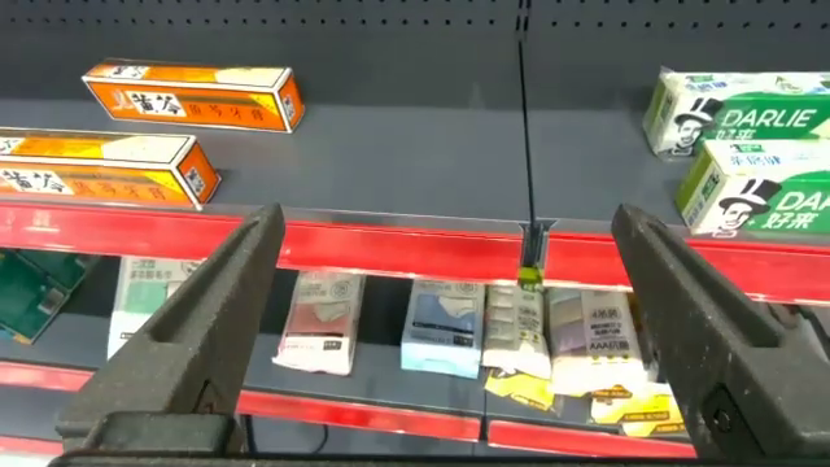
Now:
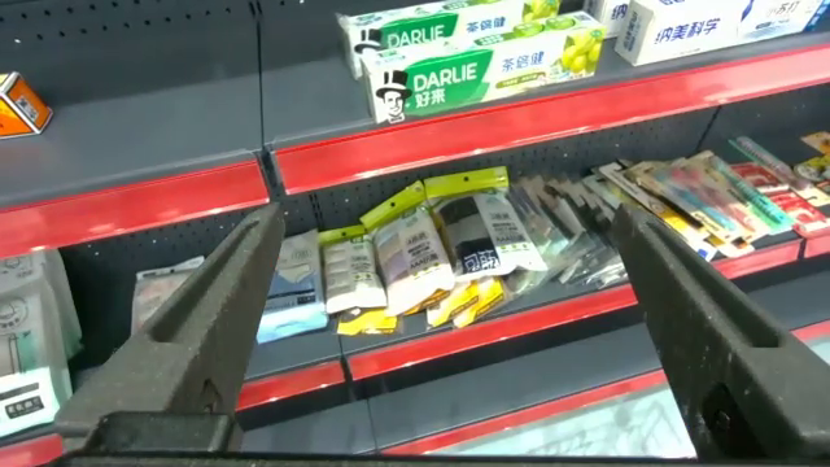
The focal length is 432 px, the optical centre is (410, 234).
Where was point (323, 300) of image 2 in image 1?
[481, 348]
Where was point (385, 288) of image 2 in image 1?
[552, 358]
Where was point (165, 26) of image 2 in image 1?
[421, 28]
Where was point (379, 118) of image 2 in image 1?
[702, 228]
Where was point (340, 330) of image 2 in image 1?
[488, 385]
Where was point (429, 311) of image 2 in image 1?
[596, 403]
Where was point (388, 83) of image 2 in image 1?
[746, 194]
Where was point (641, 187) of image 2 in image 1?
out of view
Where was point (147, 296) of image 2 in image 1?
[309, 281]
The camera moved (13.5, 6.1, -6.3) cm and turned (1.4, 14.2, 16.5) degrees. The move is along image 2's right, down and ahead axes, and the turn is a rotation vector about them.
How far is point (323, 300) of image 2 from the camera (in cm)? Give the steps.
Same point in image 1: (481, 348)
Lens distortion: small
Corrected for the turn = (481, 348) rotated by (-1.4, -14.2, -16.5) degrees = (405, 348)
Shift in x = 405 - 323 = 82 px
Pixels from centre = 405 - 410 = -5 px
Depth = (focal length * move right - pixels from centre * move ahead) / shift = (432 * 13.5 - (-5) * (-6.3)) / 82 = (5832 - 31.5) / 82 = 5800.5 / 82 = 70.7 cm
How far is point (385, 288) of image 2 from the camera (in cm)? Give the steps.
Same point in image 1: (552, 358)
Lens distortion: small
Corrected for the turn = (552, 358) rotated by (-1.4, -14.2, -16.5) degrees = (471, 334)
Shift in x = 471 - 385 = 86 px
Pixels from centre = 471 - 410 = 61 px
Depth = (focal length * move right - pixels from centre * move ahead) / shift = (432 * 13.5 - 61 * (-6.3)) / 86 = (5832 - (-384.3)) / 86 = 6216.3 / 86 = 72.3 cm
